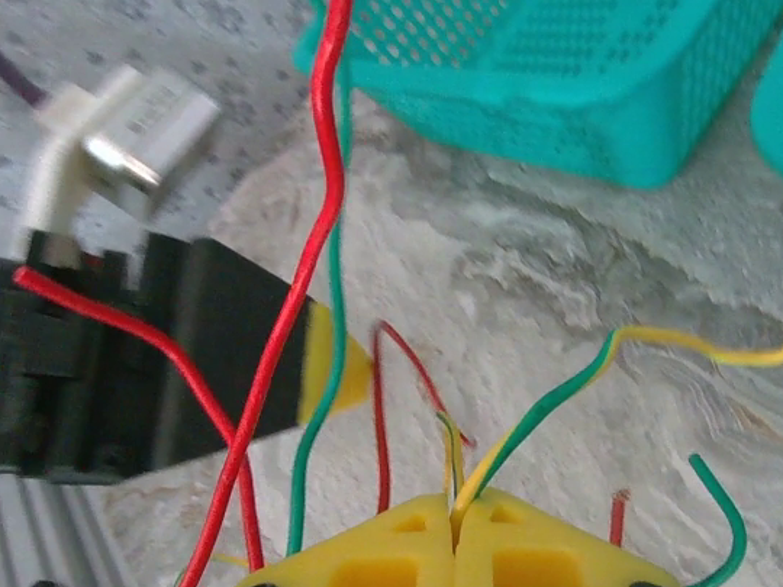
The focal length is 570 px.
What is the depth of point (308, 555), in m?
0.07
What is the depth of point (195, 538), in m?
0.34
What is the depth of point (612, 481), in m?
0.24
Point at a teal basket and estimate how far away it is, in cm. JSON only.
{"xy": [616, 110], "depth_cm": 22.0}
